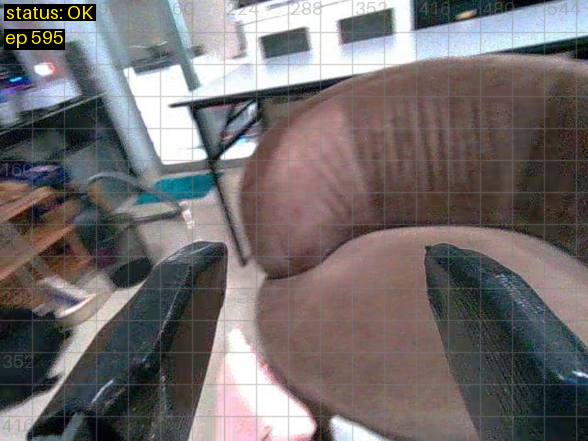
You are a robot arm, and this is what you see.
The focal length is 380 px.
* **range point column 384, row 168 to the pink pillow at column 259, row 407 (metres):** 0.562
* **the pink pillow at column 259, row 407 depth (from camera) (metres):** 0.625
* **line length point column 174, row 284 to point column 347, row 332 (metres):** 0.610
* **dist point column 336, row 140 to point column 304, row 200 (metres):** 0.164
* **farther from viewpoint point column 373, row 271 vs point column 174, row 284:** point column 373, row 271
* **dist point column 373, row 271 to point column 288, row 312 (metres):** 0.193
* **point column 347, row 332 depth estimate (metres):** 0.645
